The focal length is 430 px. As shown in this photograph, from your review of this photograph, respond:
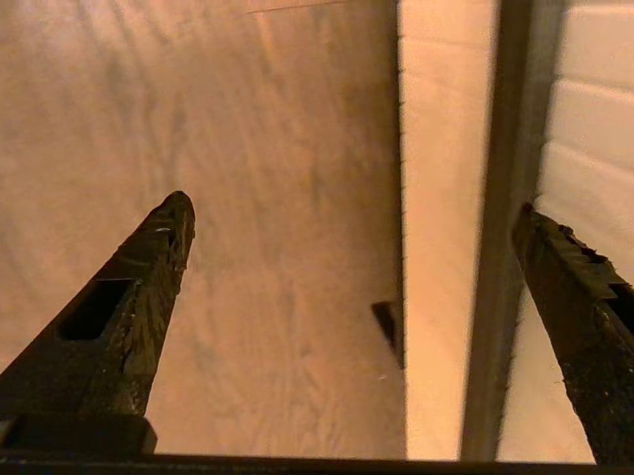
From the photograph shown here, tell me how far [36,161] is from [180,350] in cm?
24.6

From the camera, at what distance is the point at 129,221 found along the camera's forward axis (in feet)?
1.328

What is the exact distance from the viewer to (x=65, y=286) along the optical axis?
1.385 ft

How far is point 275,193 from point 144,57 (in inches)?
6.35

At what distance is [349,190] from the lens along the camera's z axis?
1.427 ft

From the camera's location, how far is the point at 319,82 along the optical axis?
37.7cm

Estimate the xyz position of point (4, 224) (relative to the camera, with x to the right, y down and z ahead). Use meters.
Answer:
(-0.282, -0.012, 0.382)

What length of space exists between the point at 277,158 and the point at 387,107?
0.114 meters

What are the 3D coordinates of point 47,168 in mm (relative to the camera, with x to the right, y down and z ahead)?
(-234, -60, 367)

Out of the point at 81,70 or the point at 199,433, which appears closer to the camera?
the point at 81,70

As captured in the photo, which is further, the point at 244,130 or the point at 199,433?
the point at 199,433

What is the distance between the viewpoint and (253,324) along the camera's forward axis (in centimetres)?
49.4

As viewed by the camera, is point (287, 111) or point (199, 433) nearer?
point (287, 111)

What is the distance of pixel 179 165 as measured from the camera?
39.0 centimetres

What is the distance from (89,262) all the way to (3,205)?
8.6 cm

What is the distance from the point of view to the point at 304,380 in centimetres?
55.3

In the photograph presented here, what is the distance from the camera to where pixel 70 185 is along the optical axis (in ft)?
1.240

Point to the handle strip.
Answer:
[496,198]
